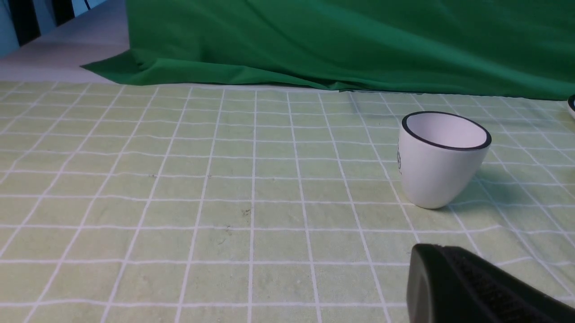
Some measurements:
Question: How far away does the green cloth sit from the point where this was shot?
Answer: Approx. 62.6cm.

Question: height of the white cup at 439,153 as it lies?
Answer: Approx. 7.6cm.

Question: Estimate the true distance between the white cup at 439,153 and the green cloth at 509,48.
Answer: Approx. 39.6cm.

